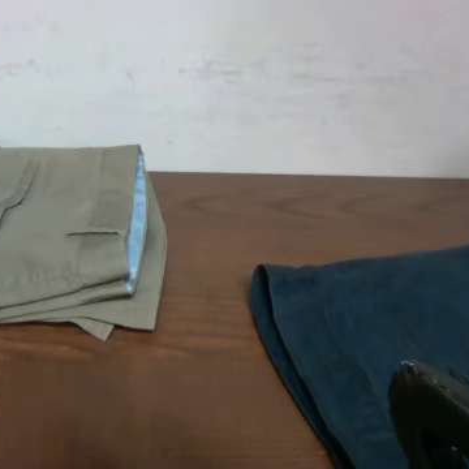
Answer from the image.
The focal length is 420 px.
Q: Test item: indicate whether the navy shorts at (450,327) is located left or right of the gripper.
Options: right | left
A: right
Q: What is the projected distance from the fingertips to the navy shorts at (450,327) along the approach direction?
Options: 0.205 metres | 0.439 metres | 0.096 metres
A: 0.205 metres
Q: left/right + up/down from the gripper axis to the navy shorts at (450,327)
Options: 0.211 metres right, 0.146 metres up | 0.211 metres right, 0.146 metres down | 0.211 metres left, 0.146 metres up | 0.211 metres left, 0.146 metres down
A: 0.211 metres right, 0.146 metres down
